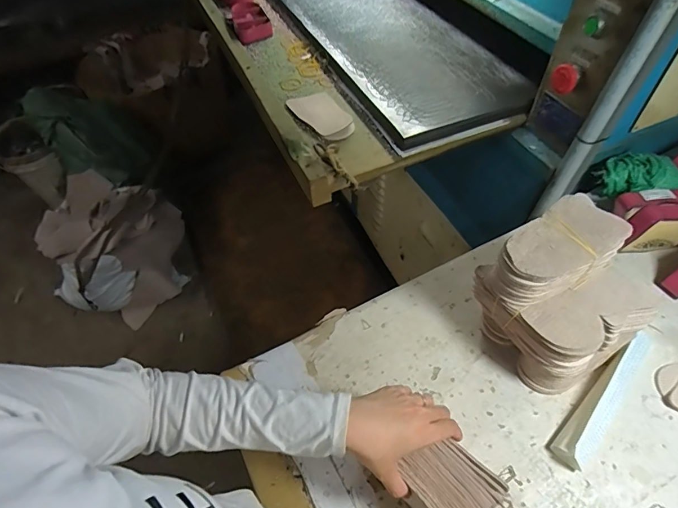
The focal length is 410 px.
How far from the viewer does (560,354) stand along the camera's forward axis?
456 millimetres

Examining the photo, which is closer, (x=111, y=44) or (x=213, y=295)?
(x=213, y=295)

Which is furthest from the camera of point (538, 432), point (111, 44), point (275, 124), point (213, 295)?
point (111, 44)

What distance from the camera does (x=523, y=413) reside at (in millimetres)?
521

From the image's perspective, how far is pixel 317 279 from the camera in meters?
1.617

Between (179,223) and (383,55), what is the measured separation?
1.134 m

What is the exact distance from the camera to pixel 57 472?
206mm

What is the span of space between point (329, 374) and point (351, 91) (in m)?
0.517

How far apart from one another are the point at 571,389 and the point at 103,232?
58.40 inches

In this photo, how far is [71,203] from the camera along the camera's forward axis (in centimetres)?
167.7

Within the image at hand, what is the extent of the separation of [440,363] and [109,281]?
53.21 inches

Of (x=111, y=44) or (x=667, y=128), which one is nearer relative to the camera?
(x=667, y=128)

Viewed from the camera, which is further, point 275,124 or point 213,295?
point 213,295

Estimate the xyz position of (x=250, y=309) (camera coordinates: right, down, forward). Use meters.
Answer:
(-0.345, 0.216, 1.602)

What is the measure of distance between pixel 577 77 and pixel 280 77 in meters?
0.528

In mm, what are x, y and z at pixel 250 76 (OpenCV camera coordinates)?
(-172, -346, 804)

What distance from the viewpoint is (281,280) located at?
1.629 metres

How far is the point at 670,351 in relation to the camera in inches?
21.87

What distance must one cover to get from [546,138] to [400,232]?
69.7cm

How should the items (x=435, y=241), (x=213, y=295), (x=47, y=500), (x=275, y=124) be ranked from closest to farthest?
(x=47, y=500) → (x=275, y=124) → (x=435, y=241) → (x=213, y=295)

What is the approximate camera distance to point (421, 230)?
119.4cm

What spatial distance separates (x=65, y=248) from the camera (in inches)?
57.27

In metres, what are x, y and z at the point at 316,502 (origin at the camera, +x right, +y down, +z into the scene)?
(-0.026, 0.287, 0.476)
